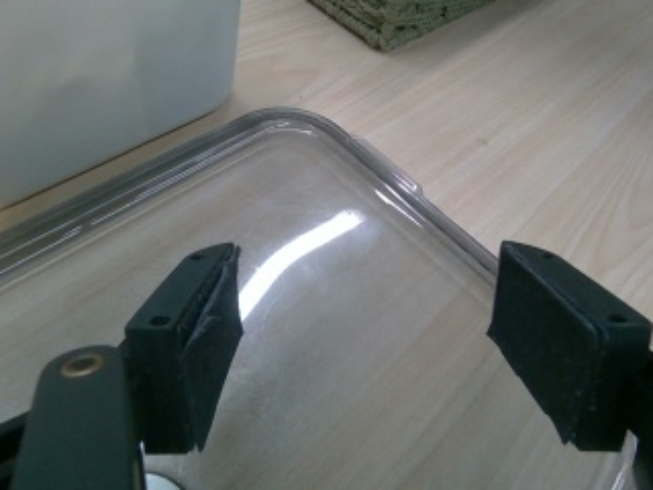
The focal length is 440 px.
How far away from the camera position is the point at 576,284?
0.264ft

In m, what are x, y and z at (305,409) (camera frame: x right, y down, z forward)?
(-0.007, 0.051, 0.137)

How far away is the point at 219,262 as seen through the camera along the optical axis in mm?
89

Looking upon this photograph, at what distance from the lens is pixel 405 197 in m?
0.193

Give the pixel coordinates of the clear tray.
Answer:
(341, 219)

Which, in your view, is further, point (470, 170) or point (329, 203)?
point (470, 170)

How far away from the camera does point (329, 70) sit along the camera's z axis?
235mm

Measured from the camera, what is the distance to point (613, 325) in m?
0.067

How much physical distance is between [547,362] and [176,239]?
0.127m

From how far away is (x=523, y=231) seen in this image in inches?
7.77

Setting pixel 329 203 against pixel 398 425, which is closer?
pixel 398 425

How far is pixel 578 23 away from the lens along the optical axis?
1.044 feet

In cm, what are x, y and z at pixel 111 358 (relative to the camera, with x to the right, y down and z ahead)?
(-3.2, 1.7, 6.5)

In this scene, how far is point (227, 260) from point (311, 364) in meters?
0.066

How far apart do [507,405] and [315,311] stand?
0.073 metres

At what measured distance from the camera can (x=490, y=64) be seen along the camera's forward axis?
26.8 cm

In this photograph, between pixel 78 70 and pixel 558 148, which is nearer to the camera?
pixel 78 70
